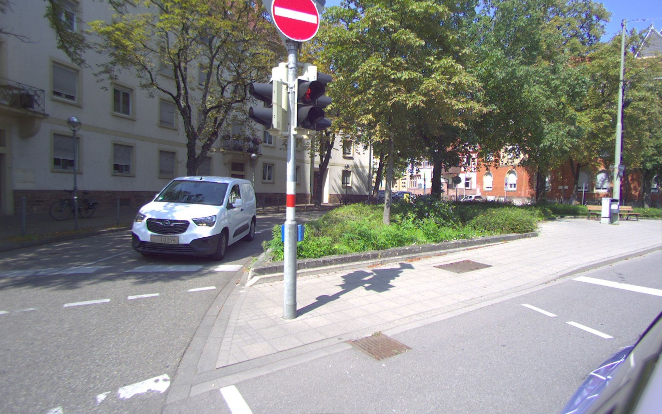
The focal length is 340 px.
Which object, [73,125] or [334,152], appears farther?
[334,152]

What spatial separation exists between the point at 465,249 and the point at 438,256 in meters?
1.24

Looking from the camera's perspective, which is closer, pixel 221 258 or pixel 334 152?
pixel 221 258

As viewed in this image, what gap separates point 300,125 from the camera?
154 inches

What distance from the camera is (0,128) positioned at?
13.2 metres

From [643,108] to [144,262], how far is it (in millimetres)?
26956

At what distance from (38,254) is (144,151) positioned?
1369 cm

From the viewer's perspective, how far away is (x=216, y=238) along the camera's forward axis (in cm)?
700

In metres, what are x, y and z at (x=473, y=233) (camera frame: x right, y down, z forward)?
(4.42, 0.88, 10.30)

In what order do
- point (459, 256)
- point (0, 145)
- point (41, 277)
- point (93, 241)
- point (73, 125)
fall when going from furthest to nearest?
point (73, 125) > point (0, 145) > point (93, 241) > point (459, 256) > point (41, 277)

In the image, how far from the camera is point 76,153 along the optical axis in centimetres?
1623

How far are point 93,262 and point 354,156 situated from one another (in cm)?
3098

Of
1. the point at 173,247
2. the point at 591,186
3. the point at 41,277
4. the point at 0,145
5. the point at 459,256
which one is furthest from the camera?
the point at 591,186

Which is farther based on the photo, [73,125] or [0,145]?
[73,125]

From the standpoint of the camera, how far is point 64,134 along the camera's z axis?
51.1 feet

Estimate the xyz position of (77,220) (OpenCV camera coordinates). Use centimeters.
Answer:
(-913, 62, 1256)

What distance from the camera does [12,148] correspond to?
1345 centimetres

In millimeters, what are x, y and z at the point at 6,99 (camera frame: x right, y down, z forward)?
(-12181, -3795, 13002)

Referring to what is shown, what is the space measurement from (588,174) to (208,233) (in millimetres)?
48199

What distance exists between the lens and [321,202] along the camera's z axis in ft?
111

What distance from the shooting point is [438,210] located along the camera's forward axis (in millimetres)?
11381

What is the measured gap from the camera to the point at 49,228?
1056 cm

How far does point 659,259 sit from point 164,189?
12.2 meters
